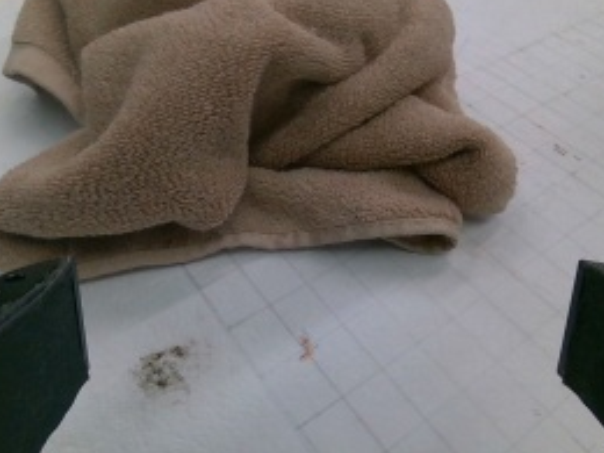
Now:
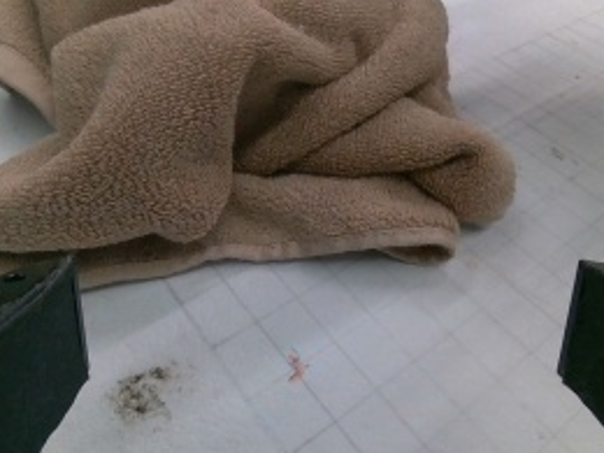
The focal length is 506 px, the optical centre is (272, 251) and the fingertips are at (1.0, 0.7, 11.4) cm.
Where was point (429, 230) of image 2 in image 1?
[433, 220]
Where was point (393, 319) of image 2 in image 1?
[398, 304]
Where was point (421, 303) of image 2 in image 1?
[425, 289]
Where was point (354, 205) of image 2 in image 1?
[361, 196]
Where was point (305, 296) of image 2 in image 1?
[315, 282]
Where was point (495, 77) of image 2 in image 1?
[501, 76]
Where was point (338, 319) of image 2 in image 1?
[346, 304]
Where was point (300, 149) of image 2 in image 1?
[312, 144]
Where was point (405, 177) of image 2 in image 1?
[411, 171]
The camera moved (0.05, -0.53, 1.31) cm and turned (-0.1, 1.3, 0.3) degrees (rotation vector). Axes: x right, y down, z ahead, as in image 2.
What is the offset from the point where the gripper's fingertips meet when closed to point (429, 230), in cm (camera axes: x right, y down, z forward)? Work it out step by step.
Same point in image 1: (433, 220)
Lens distortion: small, but the shift is too small to rely on once the turn is undone
Depth by eye ≈ 20.6 cm
Right of the camera = (x - centre x) · depth / focal length = (429 - 272) · 20.6 / 506 = 6.4 cm
Down from the camera = (y - centre y) · depth / focal length = (230 - 251) · 20.6 / 506 = -0.9 cm
From the fingertips = (right, down, depth) - fingertips = (6.4, -0.9, 20.6) - (1.0, 0.7, 11.4) = (5.4, -1.6, 9.2) cm
Between the fingers? no
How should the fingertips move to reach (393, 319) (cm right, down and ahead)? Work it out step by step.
Same point in image 1: (398, 304)
Lens distortion: small
Corrected for the turn = (398, 304) rotated by (0.1, -1.3, -0.3) degrees = (386, 302)
Shift in y = 302 - 319 = -17 px
Pixels from centre = 302 - 251 = 51 px
Depth = (focal length · move down - pixels from centre · move ahead) / shift = (506 · (-0.53) - 51 · 1.31) / (-17) = (-268.18 - 66.81) / (-17) = -334.99 / (-17) = 19.7 cm
Right of the camera = (x - centre x) · depth / focal length = (393 - 272) · 19.7 / 506 = 4.7 cm
Down from the camera = (y - centre y) · depth / focal length = (319 - 251) · 19.7 / 506 = 2.6 cm
From the fingertips = (right, down, depth) - fingertips = (4.7, 2.6, 19.7) - (1.0, 0.7, 11.4) = (3.7, 1.9, 8.3) cm
Between the fingers? no
